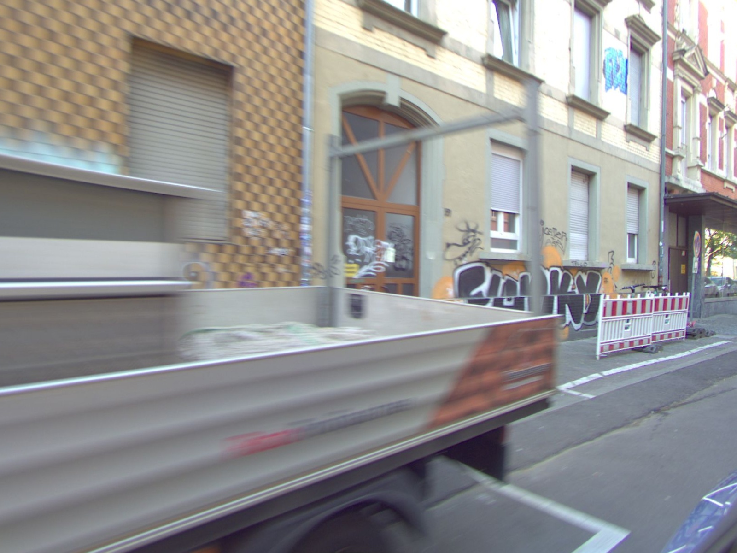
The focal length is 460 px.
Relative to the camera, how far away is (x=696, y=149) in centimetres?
1526

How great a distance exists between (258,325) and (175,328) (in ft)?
2.11

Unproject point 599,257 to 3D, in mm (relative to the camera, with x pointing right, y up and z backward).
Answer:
(5441, 425, -11096)

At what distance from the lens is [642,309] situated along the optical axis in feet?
29.1

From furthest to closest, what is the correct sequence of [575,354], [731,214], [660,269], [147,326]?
[731,214] → [660,269] → [575,354] → [147,326]

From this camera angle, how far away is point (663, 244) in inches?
534

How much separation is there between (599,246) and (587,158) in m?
2.04

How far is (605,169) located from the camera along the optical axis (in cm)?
1117

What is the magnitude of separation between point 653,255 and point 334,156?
41.1ft

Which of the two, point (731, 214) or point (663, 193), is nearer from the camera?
point (663, 193)

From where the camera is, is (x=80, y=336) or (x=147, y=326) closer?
(x=80, y=336)

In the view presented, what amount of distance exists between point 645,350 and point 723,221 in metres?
13.1

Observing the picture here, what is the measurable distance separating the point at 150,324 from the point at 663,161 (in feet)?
48.2

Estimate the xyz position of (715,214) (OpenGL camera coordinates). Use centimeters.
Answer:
(1200, 209, -1642)

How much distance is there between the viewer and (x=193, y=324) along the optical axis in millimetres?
3209

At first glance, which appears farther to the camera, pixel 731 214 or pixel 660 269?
pixel 731 214

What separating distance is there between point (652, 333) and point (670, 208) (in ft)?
20.8

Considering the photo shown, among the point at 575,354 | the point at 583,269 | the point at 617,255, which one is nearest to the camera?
the point at 575,354

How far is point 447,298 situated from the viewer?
3053mm

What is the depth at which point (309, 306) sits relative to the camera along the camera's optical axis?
3.89 metres

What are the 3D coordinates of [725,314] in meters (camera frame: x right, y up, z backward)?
(12.25, -1.26, -16.33)

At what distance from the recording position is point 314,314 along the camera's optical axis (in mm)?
3918

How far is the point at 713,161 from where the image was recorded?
17090 millimetres
